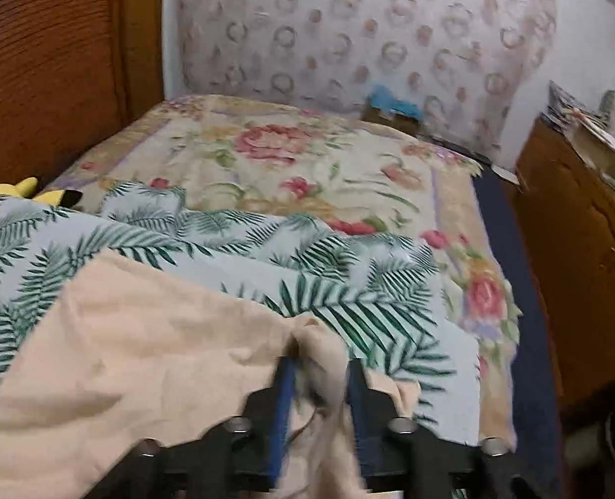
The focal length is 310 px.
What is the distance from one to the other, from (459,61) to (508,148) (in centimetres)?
63.9

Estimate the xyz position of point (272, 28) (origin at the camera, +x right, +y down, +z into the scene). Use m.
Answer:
(-0.214, -1.298, 1.447)

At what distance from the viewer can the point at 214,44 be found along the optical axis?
154.5cm

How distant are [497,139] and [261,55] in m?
1.509

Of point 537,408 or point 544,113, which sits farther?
point 544,113

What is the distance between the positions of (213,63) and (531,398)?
216.0 centimetres

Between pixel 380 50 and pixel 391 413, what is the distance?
6.014ft

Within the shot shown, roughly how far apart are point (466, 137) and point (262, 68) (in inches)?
51.03

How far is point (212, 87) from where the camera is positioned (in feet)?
5.729

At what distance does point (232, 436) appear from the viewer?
0.216 feet

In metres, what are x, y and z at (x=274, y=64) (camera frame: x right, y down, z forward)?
(-0.202, -1.118, 1.600)

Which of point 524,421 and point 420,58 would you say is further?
point 420,58

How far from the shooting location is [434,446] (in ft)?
0.200

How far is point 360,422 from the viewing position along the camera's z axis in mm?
77

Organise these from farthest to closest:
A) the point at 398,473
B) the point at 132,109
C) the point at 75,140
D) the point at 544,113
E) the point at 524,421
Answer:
the point at 544,113 → the point at 132,109 → the point at 75,140 → the point at 524,421 → the point at 398,473

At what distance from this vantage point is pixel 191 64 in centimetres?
164.6

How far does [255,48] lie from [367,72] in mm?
670

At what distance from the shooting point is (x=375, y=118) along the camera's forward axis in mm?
1636

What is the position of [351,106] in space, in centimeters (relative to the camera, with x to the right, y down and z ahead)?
(25.1, -86.5, 169.6)

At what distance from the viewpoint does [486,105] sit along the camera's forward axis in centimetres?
146.5

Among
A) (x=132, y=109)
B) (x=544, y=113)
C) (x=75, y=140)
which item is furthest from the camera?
(x=544, y=113)

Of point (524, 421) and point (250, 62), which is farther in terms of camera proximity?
point (250, 62)

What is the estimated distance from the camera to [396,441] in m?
0.066
